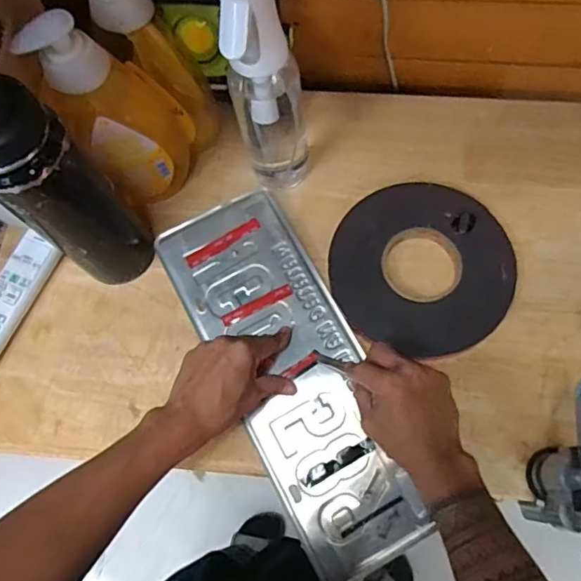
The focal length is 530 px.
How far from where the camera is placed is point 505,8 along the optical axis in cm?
56.4

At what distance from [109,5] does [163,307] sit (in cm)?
28.8

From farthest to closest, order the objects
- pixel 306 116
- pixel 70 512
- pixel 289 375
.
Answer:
1. pixel 306 116
2. pixel 289 375
3. pixel 70 512

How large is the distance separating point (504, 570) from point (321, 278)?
0.306m

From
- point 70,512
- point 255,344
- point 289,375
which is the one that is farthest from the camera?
point 289,375

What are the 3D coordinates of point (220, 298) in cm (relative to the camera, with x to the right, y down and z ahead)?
(-7.2, 0.8, 56.0)

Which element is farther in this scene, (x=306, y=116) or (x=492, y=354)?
(x=306, y=116)

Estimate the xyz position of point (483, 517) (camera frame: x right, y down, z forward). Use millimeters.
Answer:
(143, 168, 388)

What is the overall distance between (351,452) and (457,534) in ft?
0.463

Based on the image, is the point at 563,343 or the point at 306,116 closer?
the point at 563,343

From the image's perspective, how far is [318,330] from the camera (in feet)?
1.782

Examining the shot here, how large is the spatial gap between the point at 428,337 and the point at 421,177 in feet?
0.622

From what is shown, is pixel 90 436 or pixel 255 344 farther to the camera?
pixel 90 436

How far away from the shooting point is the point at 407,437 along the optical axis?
1.391 ft

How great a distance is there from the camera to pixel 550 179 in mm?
586

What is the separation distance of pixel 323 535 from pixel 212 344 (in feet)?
0.659

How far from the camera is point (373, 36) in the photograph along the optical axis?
2.015ft

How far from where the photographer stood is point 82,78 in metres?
0.444

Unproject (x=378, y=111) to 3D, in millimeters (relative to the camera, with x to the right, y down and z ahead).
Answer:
(108, -217, 632)

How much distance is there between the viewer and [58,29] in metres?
0.413

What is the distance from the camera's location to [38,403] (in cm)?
55.4

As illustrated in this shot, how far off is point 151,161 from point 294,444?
0.319 metres

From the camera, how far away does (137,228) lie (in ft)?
1.875
